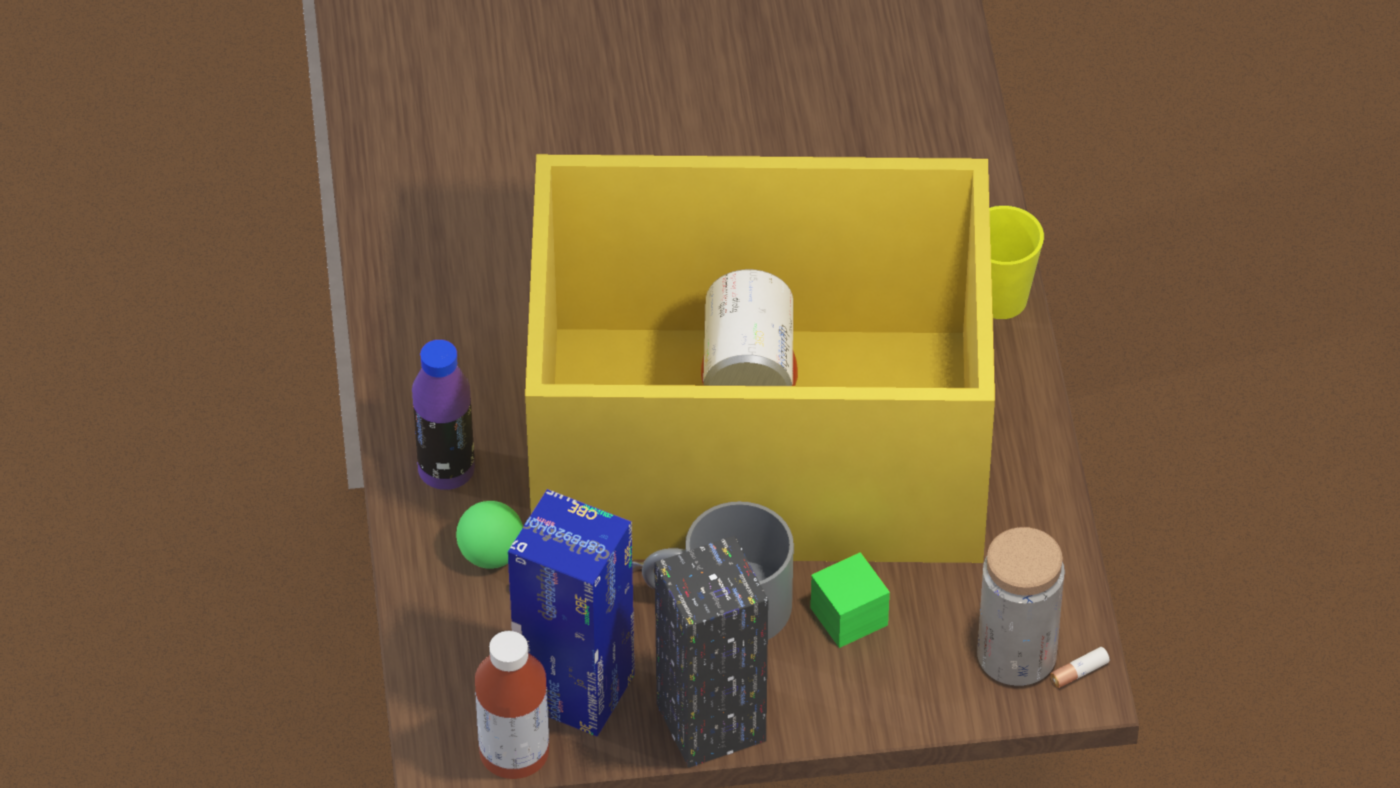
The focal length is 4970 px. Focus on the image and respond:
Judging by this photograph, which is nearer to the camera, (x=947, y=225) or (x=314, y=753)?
(x=947, y=225)

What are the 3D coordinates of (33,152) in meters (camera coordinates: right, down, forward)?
(-0.764, -0.277, 5.695)

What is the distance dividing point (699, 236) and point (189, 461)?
130.8 centimetres

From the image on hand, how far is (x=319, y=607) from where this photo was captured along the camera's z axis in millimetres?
5292

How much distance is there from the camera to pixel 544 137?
4494 mm

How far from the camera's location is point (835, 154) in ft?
14.698

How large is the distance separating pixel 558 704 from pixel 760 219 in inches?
18.26

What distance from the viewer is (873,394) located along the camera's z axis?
4027mm

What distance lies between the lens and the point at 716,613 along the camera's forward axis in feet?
12.852

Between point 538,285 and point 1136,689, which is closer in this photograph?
point 538,285

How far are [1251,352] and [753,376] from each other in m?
1.490

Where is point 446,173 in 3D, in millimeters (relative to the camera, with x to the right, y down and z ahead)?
(-228, -198, 4467)

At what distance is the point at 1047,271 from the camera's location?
18.309 feet

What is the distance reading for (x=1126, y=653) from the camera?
17.233 feet

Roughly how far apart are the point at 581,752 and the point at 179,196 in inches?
68.23

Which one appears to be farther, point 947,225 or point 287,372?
point 287,372

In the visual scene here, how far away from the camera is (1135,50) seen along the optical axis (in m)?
5.789
